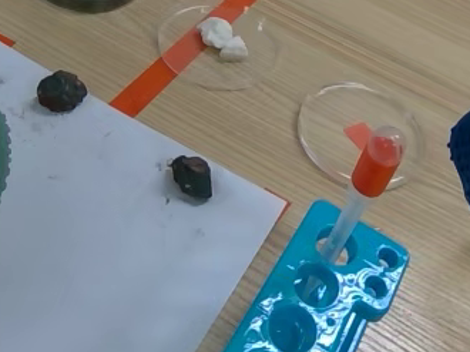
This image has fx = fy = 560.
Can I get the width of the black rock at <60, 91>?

about 2.6 cm

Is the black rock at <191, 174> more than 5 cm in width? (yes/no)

no

